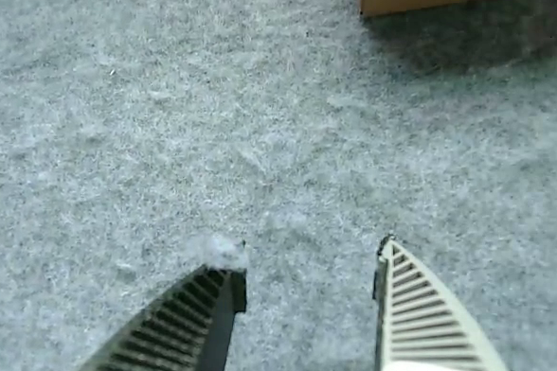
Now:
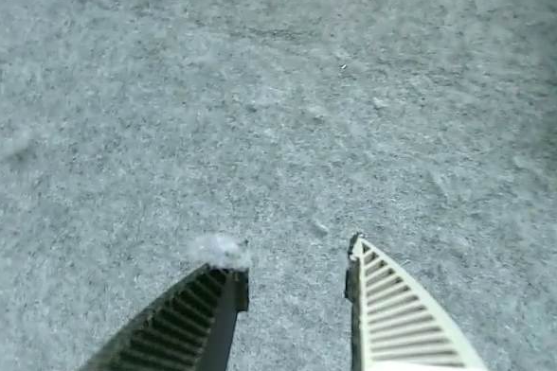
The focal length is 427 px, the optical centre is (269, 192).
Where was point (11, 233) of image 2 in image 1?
out of view
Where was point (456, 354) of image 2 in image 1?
on the gripper
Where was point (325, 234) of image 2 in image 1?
[138, 275]
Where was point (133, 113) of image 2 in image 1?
out of view
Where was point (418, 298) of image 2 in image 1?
on the gripper
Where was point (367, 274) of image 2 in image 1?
on the gripper
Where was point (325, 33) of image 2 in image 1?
[82, 47]
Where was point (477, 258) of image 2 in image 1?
[330, 234]
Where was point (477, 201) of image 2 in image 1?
[305, 164]
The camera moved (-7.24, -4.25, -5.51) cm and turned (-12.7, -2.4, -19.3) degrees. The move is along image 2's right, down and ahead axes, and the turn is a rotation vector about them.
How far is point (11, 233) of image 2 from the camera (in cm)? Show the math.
Same point in image 1: out of view, so can't triangulate
Depth ≈ 24.8 cm
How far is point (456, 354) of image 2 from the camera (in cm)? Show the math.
Same point in image 1: it moves with the camera, so can't triangulate
Depth ≈ 8.4 cm
